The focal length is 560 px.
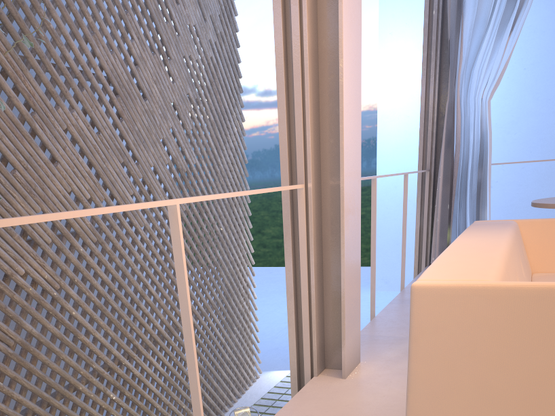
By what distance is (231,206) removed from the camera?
5117 millimetres

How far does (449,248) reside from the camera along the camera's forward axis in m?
1.17

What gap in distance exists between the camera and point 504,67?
9.96 feet

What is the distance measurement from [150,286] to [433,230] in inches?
68.1

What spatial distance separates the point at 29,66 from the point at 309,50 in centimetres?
190

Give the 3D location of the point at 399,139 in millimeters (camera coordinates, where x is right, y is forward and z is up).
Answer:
(1846, 9432, 933)

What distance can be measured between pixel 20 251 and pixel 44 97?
0.74 meters

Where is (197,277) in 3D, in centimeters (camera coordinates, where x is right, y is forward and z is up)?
(-60, 429, -50)

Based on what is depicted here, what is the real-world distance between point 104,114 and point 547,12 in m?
7.14

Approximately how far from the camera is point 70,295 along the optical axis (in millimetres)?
2837

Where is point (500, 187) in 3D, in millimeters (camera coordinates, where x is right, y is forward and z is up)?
(3245, 8893, 239)

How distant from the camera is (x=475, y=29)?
3.05m

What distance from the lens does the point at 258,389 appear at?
204 inches

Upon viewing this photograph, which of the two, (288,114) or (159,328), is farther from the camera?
(159,328)

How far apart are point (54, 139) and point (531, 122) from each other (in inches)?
293

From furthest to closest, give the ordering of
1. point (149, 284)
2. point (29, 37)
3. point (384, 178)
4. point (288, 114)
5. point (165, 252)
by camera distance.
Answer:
point (384, 178) → point (165, 252) → point (149, 284) → point (29, 37) → point (288, 114)

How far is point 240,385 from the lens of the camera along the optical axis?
4998mm

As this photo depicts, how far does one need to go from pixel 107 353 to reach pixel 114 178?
982mm

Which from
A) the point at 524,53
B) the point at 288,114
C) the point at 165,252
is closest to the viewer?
the point at 288,114

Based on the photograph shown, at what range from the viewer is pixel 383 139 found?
375 inches

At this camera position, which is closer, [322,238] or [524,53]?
[322,238]

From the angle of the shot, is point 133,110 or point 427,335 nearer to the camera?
point 427,335

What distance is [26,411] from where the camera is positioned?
2474 millimetres
